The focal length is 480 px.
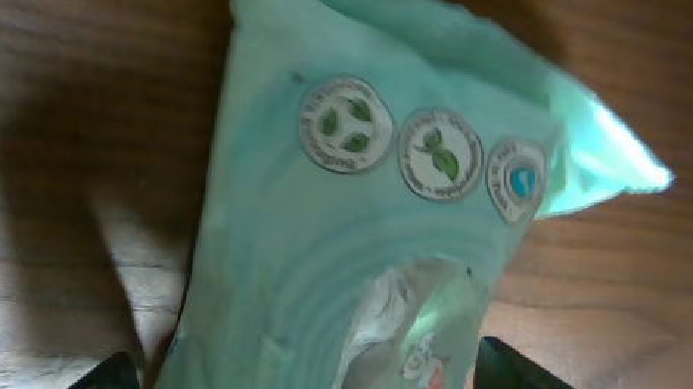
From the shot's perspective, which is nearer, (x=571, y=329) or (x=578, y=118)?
(x=578, y=118)

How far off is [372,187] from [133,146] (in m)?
0.04

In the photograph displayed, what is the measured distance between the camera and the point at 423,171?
3.10 inches

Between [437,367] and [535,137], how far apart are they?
4.4 centimetres

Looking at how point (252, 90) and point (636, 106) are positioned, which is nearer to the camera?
point (252, 90)

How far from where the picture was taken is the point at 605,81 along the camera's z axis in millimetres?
128

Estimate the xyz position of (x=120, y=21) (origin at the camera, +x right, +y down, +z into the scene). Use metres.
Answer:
(-0.038, -0.029, 0.078)

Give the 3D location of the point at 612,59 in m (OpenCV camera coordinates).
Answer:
(0.065, -0.033, 0.127)

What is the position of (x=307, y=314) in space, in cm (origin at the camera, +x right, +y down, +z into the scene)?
(-0.6, 1.9, 7.5)

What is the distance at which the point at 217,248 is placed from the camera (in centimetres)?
7.9

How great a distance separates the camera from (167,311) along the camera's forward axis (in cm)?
9.6

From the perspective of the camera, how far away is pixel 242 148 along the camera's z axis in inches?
3.03

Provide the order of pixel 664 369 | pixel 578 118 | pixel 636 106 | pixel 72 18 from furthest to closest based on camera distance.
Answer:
pixel 664 369 → pixel 636 106 → pixel 578 118 → pixel 72 18

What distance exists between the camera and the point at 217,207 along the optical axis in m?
0.08

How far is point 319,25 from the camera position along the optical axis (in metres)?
0.08

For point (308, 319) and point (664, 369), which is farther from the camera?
point (664, 369)

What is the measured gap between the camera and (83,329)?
0.09 m

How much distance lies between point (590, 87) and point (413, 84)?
68mm

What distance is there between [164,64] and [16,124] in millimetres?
27

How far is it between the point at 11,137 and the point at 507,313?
128mm

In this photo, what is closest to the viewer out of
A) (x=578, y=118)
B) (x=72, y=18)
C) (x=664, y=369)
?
(x=72, y=18)

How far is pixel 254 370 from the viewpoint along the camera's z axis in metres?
0.07
